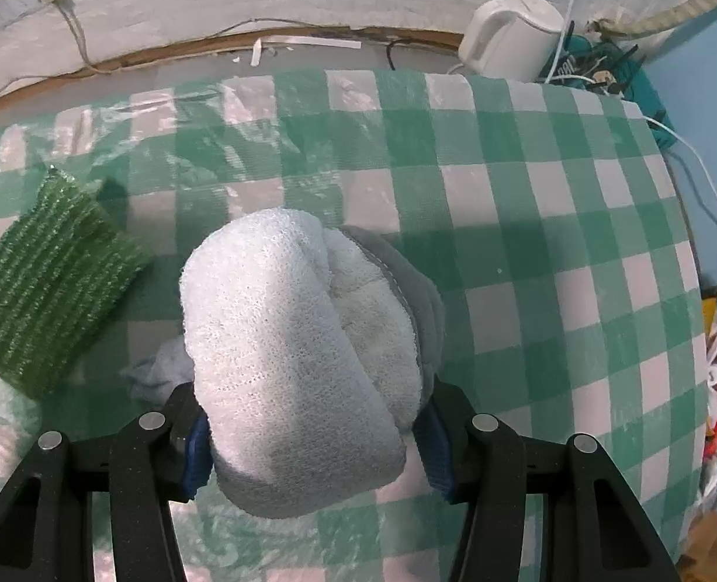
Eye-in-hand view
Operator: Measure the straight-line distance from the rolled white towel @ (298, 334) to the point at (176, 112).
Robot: 17.4 cm
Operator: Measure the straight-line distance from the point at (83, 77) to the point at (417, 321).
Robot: 96.9 cm
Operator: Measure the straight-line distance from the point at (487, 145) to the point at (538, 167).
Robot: 3.8 cm
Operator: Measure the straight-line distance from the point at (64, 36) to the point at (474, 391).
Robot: 95.1 cm
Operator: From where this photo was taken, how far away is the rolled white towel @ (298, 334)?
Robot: 6.4 cm
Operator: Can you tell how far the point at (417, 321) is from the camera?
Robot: 8.3 cm
